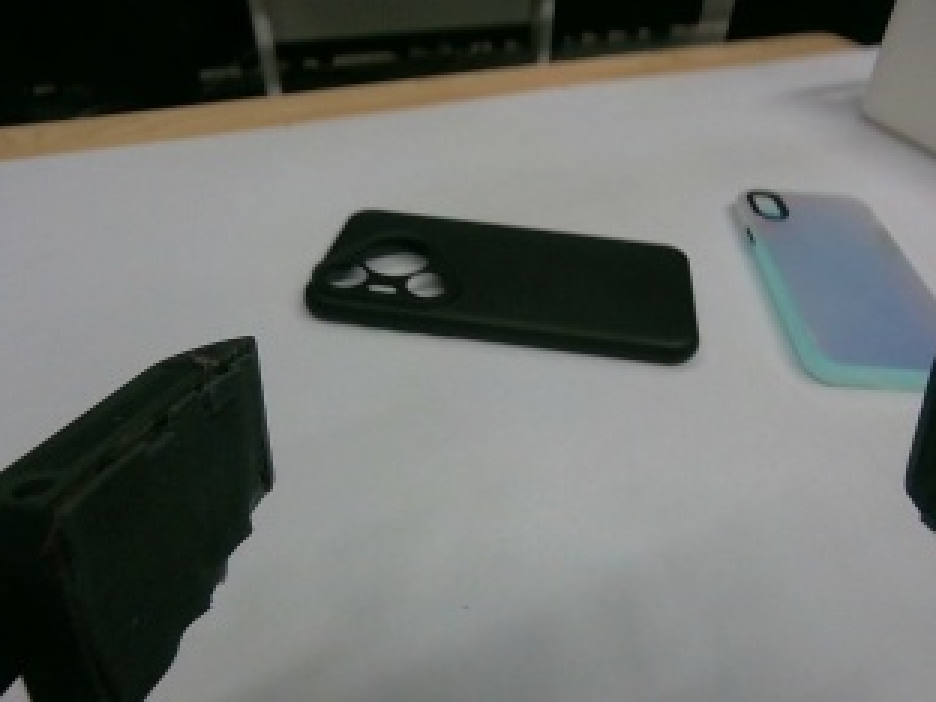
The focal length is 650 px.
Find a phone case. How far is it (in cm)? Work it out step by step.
Position in the image: (493, 283)
Endpoints: (322, 261), (691, 307)
Size in pixels = sqrt((691 - 322)^2 + (307 - 261)^2) = 372 px
Actual size ≈ 16.0 cm
Distance from the camera = focal length * actual size / size in pixels = 650 * 16.0 / 372 = 28.0 cm
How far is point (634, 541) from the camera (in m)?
0.204
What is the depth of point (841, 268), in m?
0.327
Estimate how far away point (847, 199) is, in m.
0.383
